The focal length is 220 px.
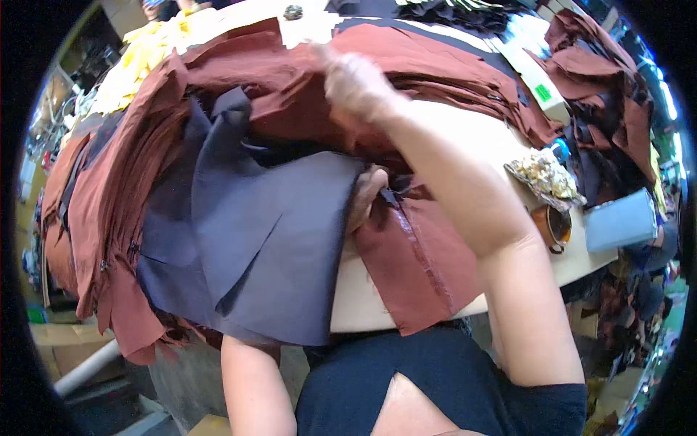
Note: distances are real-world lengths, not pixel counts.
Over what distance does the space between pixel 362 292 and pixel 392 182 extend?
16.3 cm

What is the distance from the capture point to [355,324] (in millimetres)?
290

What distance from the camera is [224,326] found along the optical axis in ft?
0.746

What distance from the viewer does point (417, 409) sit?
0.160m

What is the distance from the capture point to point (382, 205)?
0.320 m

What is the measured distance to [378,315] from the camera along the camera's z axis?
0.293 m

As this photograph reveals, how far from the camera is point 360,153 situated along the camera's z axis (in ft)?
0.987

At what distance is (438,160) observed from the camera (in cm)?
18.5

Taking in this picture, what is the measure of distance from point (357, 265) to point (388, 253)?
4.7 centimetres

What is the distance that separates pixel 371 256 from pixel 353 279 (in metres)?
0.041

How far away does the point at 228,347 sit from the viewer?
0.215 metres

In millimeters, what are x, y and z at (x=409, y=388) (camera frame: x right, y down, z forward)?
(57, 173, 191)

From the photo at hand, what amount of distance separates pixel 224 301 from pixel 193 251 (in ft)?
0.283

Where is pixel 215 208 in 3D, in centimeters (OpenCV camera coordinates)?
(-19.4, -2.8, 26.0)

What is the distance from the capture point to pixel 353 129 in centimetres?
26.1

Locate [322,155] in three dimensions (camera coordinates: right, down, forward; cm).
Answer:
(-4.5, -9.7, 28.3)
